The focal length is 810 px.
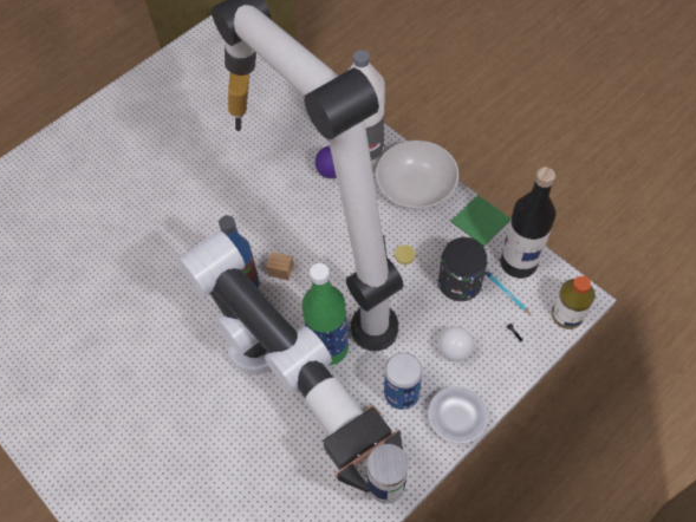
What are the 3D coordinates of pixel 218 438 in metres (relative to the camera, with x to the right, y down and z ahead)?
(-0.238, 0.326, 1.475)

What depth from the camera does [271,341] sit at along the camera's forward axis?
136.9 centimetres

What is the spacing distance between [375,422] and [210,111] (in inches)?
35.13

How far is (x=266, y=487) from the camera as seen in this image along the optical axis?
1.429 meters

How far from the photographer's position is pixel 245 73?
1430 millimetres

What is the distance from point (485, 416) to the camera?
1460 mm

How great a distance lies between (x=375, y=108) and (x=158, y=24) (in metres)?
1.714

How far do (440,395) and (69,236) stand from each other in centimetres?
84.6

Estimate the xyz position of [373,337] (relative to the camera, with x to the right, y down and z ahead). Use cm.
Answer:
(4.9, 14.4, 152.9)

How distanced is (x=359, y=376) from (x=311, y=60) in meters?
0.640

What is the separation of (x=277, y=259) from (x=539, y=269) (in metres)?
0.527

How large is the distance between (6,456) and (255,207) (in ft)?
3.468

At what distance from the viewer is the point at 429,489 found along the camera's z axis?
1419 millimetres

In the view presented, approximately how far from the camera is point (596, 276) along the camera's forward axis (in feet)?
7.783

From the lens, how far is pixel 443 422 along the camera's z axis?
4.837ft

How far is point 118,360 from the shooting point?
5.113ft

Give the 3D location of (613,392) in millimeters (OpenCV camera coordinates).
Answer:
(718, 356, 2196)

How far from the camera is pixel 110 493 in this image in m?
1.431
